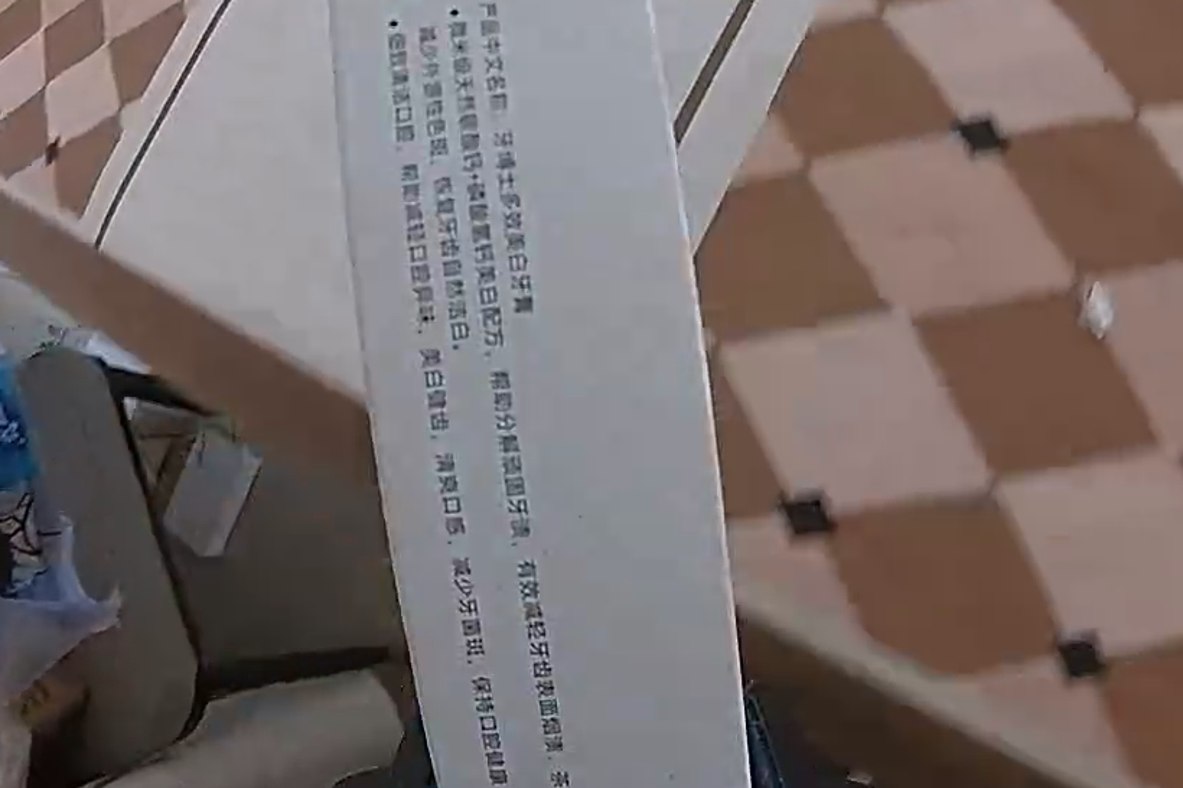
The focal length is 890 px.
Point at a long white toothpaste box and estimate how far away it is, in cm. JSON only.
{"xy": [533, 347], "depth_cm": 9.8}
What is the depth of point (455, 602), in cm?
9.9
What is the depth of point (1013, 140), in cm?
21.9
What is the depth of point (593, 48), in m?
0.10
